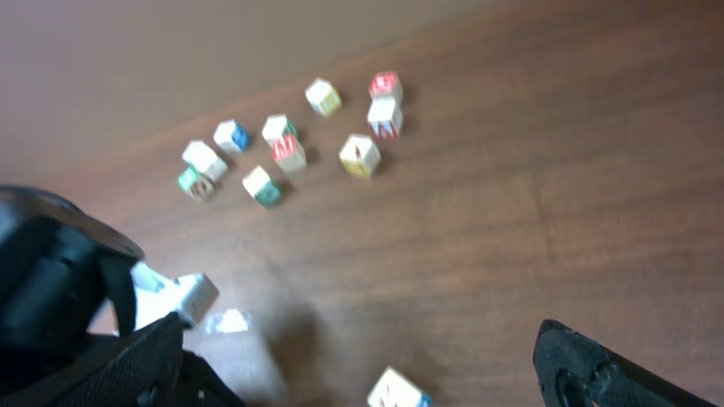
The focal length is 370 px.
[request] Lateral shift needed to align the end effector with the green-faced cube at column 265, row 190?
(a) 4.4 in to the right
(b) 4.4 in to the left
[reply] (b)
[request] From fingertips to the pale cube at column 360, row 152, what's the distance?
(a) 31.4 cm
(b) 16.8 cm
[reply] (a)
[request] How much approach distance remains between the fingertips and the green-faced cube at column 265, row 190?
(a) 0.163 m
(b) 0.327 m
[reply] (b)
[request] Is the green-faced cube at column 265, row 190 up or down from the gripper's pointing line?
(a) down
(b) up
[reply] (a)
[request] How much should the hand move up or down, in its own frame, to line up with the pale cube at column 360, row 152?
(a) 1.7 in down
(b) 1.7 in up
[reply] (a)
